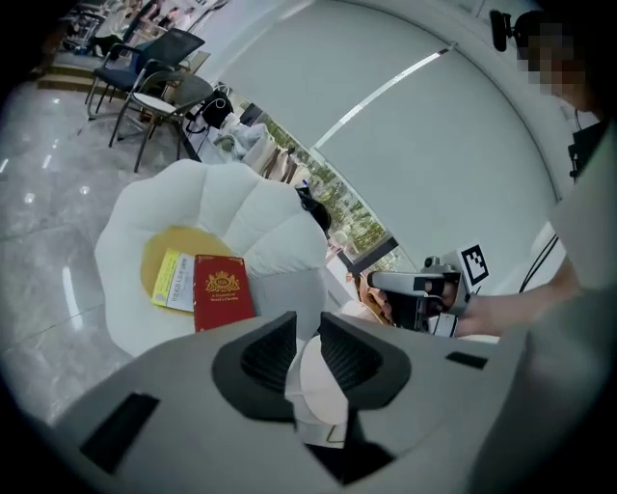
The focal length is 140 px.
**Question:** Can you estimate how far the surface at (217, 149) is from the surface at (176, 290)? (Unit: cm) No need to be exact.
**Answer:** ~105cm

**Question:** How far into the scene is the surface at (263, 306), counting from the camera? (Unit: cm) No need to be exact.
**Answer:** ~49cm

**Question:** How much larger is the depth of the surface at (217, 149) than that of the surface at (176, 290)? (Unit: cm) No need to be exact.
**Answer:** ~53cm

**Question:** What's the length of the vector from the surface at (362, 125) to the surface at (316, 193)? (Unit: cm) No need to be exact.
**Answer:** ~71cm

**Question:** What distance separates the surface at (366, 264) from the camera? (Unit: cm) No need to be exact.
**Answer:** ~100cm

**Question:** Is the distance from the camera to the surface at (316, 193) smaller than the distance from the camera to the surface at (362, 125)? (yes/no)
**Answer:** No

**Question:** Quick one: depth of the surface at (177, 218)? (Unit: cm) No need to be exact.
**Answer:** ~45cm

